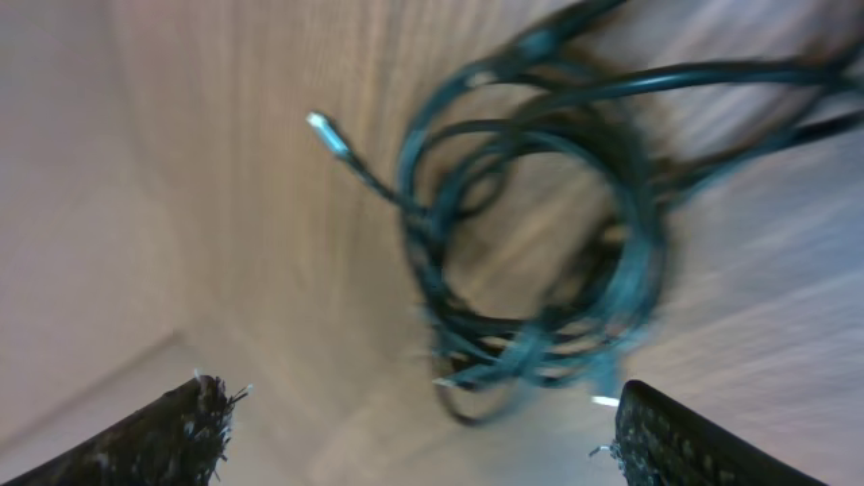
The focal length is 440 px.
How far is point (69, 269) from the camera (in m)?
0.556
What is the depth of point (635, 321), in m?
0.194
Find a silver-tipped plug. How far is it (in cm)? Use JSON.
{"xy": [319, 122], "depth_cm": 26.6}
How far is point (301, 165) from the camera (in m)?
0.302
